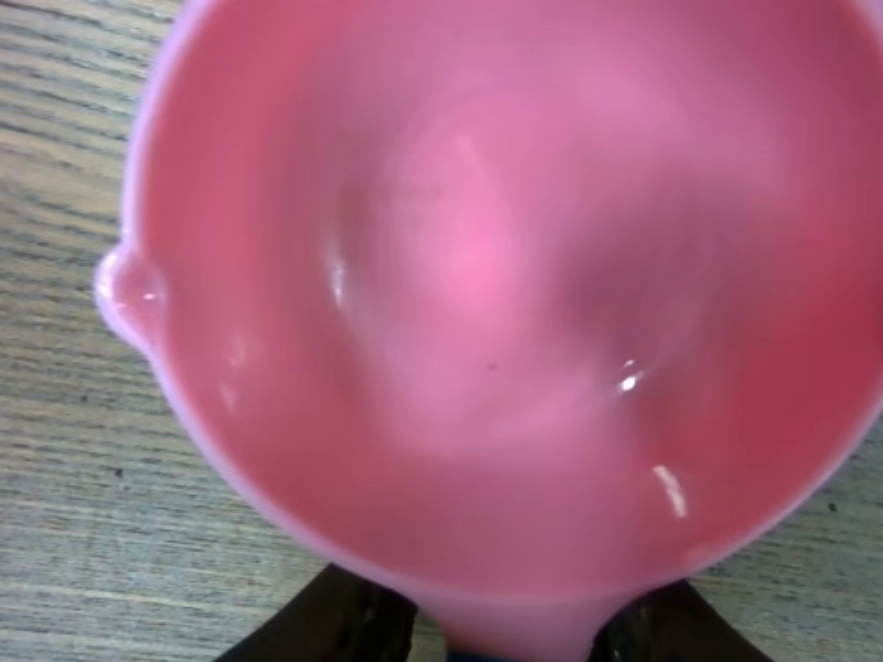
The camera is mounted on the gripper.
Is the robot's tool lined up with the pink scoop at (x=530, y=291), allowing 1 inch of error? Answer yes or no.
no

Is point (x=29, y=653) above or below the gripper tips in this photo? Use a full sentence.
Point (x=29, y=653) appears below the gripper tips in the photo.

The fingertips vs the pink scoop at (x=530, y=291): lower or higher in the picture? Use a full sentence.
The fingertips are lower in the picture.

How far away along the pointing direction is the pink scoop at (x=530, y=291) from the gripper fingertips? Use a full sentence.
Along the gripper's pointing direction, the pink scoop at (x=530, y=291) lies ahead of the fingertips by 13 millimetres.

